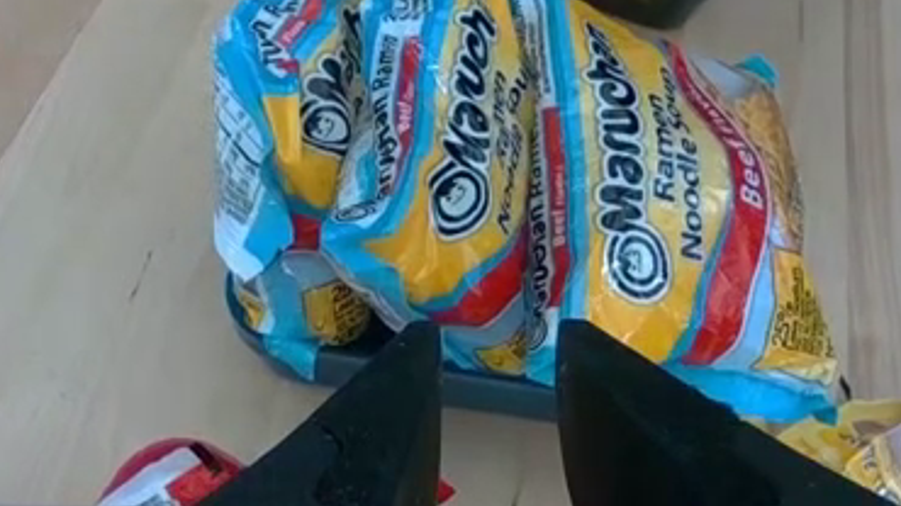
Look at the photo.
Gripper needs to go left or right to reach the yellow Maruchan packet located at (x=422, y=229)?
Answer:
From what I can see, left.
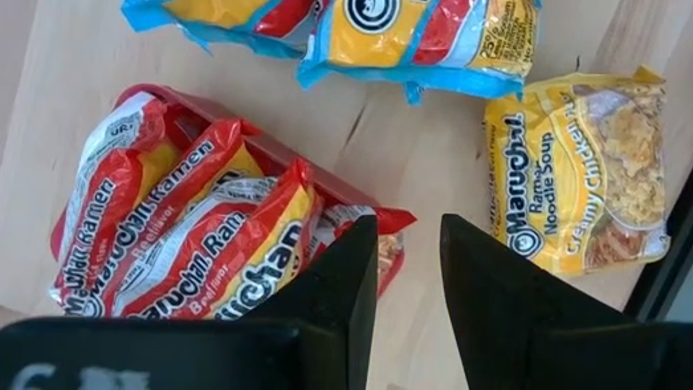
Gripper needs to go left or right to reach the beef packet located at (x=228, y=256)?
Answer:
From what I can see, left.
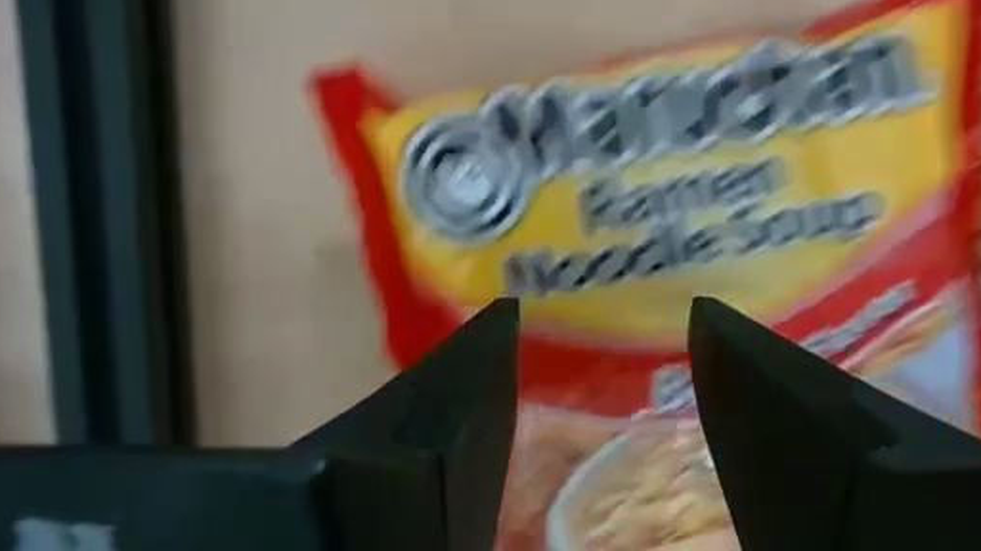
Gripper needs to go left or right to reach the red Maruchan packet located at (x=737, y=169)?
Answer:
From what I can see, right.
